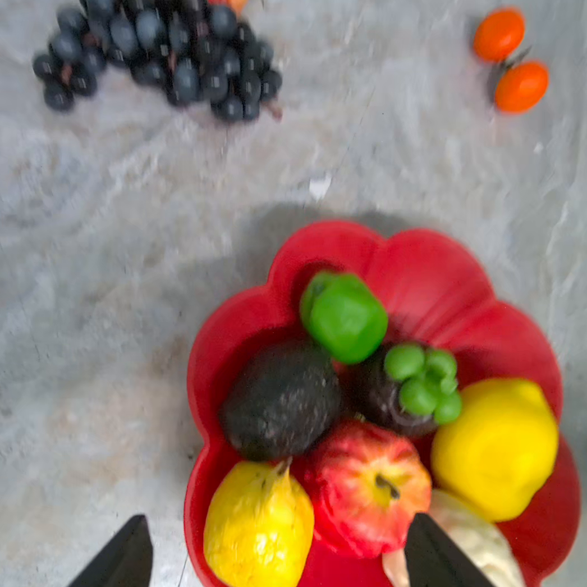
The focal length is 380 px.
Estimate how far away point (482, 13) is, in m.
0.401
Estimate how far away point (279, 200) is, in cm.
29.1
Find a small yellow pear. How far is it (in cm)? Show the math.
Position in the image: (257, 532)
Edges: (207, 516), (312, 541)
Size in the image = √((312 - 207)² + (541 - 516)²) = 108 px
Actual size ≈ 4.9 cm
Distance = focal length · actual size / size in the image = 380 · 4.9 / 108 = 17.2 cm
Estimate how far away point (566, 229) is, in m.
0.362
